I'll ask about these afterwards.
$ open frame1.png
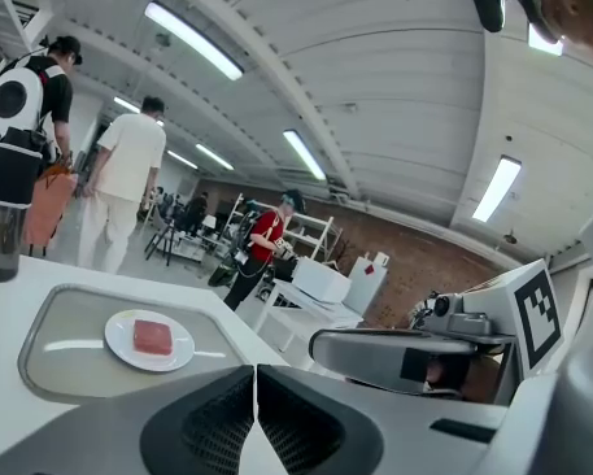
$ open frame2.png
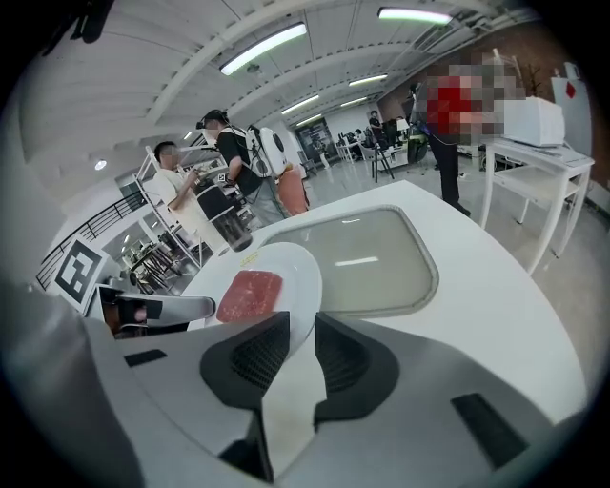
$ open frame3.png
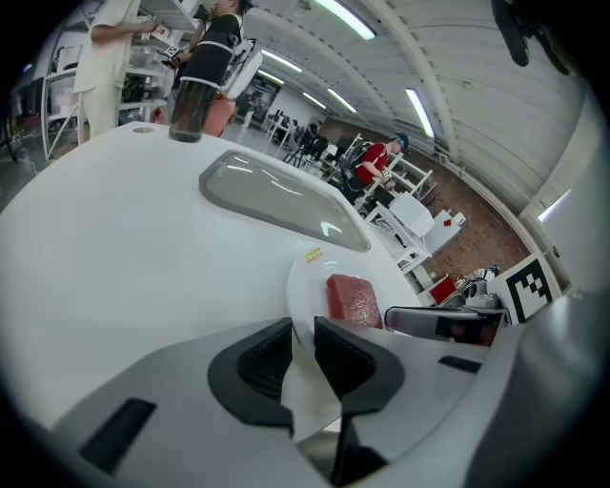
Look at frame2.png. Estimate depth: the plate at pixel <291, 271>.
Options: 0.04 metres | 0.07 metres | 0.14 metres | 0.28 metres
0.14 metres
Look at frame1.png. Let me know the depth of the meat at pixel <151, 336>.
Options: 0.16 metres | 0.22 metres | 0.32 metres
0.22 metres
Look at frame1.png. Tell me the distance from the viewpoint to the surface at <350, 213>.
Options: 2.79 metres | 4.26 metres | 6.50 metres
4.26 metres
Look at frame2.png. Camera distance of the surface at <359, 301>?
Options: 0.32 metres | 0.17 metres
0.17 metres
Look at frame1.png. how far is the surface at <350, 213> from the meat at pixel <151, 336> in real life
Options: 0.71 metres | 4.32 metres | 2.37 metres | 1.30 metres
4.32 metres
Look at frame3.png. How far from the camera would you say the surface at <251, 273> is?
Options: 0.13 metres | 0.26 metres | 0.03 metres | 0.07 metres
0.13 metres
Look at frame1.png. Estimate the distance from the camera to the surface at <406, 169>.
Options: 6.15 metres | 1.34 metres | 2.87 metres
2.87 metres
